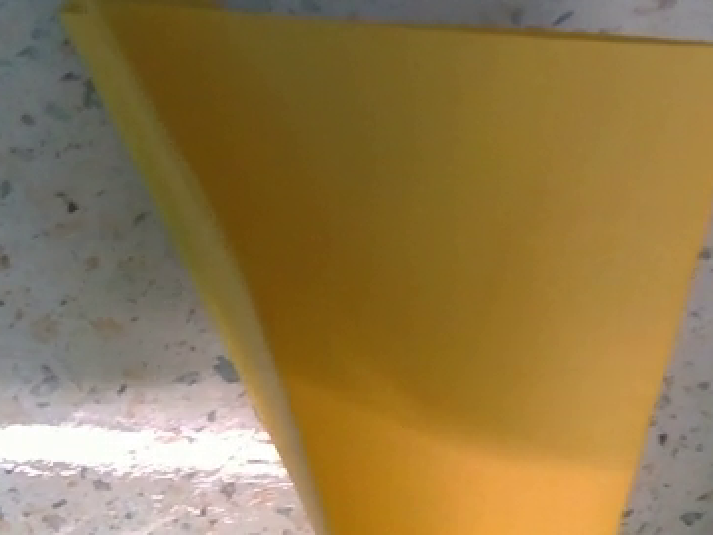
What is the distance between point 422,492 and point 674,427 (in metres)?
0.050

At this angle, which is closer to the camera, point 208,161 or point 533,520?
point 208,161

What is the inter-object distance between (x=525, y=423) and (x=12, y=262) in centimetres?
8.5

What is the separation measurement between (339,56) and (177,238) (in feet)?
0.112

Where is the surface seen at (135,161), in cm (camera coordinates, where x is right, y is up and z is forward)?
(-3.1, 1.5, 10.7)

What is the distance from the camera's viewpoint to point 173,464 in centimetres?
12.1

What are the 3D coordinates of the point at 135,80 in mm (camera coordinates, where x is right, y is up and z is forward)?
(-30, 25, 103)

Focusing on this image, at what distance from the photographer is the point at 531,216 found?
12.0 cm

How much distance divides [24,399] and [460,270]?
6.9 centimetres

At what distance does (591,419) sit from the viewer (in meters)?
0.135

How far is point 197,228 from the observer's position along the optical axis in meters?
0.111

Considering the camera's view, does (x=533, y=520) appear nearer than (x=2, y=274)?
No

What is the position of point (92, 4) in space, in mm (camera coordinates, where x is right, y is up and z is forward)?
(-34, 34, 100)

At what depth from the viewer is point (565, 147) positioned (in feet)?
0.387

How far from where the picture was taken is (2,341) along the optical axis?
0.358ft

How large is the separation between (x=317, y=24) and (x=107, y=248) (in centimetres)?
4.3

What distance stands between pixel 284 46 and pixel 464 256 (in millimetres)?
41

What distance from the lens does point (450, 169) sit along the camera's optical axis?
11.5cm

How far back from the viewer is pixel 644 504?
5.81 inches

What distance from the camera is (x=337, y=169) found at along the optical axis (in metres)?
0.111

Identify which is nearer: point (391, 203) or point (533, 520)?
point (391, 203)
